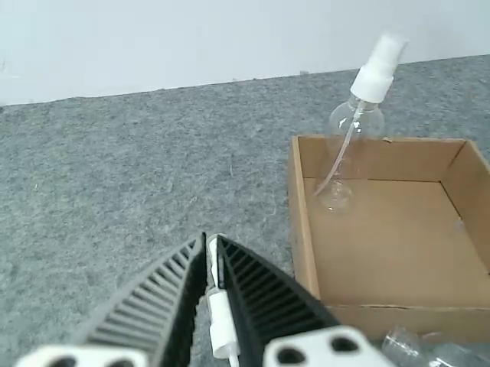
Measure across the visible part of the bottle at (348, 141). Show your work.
Physical span ≈ 16.1 cm
Edges: (321, 202), (396, 36)
Apparent span = √((396 - 321)² + (202 - 36)²) = 182 px
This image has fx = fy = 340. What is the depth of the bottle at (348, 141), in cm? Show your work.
Depth = focal length · physical span / apparent span = 340 · 16.1 / 182 = 30.1 cm
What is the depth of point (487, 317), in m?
0.229
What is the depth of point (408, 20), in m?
0.521
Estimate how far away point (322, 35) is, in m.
0.521
